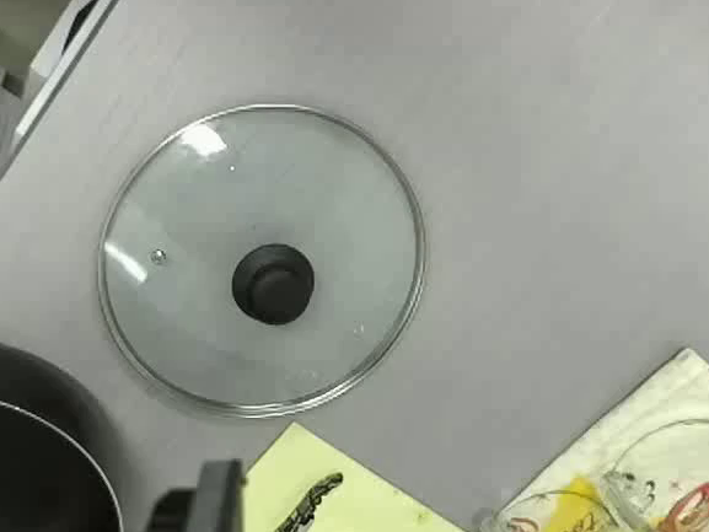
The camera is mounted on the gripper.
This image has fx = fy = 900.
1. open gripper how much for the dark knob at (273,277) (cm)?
5.7 cm.
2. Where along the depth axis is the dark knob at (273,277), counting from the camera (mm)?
622 mm.
